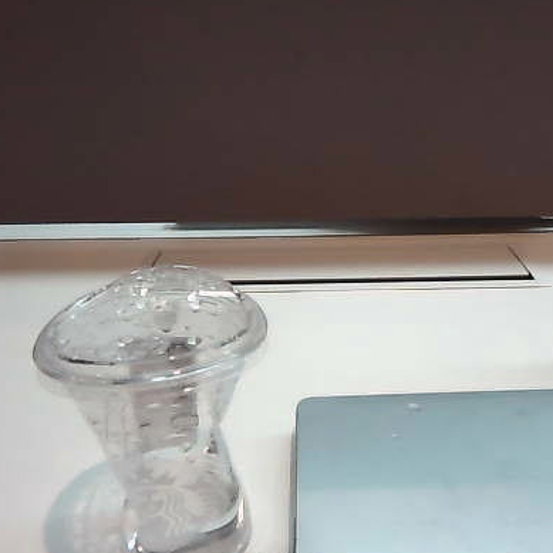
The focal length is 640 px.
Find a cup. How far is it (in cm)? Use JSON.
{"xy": [148, 351], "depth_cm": 24.9}
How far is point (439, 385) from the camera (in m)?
0.449
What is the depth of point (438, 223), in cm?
73.1
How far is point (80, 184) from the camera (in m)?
0.695
